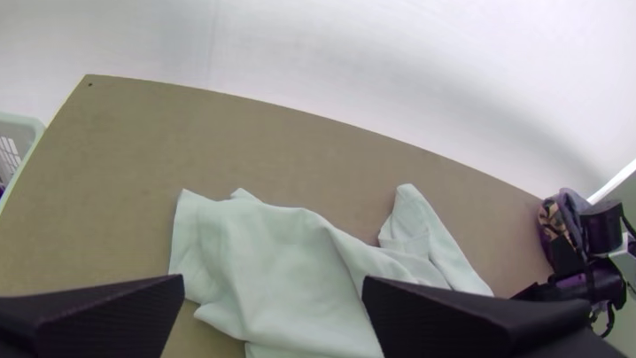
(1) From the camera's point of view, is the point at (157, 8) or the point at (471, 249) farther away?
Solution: The point at (471, 249)
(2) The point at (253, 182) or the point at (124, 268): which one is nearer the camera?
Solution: The point at (124, 268)
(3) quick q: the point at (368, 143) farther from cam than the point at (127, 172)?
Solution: Yes
